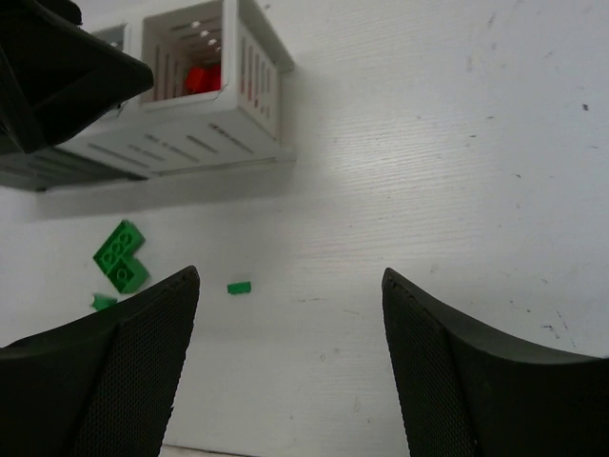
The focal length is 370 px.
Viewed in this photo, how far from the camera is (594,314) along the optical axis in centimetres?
29.6

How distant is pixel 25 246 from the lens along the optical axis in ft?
1.64

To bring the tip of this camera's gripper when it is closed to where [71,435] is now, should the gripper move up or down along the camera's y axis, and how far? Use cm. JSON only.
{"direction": "down", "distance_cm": 2.2}

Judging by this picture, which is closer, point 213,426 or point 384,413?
point 384,413

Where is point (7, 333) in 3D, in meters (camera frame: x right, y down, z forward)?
(-0.401, 0.134, 0.496)

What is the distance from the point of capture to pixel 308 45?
0.40 metres

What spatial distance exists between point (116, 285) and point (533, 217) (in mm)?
429

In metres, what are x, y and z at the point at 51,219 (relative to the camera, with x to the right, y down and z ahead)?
(-0.335, -0.019, 0.489)

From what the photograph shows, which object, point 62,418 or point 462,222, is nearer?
point 62,418

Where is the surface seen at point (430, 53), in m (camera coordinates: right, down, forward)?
(0.121, -0.173, 0.355)

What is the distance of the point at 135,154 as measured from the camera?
0.36 meters

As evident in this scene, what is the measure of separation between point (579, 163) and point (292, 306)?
28.4 cm

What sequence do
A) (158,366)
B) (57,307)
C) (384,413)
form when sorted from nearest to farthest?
1. (158,366)
2. (384,413)
3. (57,307)

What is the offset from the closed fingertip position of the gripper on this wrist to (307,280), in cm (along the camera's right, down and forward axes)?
(0.9, 2.9, 22.3)

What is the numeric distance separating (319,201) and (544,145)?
0.21 metres

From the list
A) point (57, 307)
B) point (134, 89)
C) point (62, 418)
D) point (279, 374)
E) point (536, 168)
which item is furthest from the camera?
point (57, 307)

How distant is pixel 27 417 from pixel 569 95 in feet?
1.31

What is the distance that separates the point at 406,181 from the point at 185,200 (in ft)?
0.80

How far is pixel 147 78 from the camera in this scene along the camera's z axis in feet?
0.73

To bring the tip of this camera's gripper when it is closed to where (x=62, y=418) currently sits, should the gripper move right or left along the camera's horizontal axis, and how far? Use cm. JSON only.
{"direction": "left", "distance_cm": 3.7}

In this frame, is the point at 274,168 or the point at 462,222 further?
the point at 274,168

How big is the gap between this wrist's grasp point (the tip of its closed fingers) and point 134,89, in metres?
0.16

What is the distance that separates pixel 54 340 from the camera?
76 millimetres

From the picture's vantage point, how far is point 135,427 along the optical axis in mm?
94

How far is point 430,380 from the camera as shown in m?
0.09

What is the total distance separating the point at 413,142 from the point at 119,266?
34.6 cm

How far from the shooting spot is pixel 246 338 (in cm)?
38.7
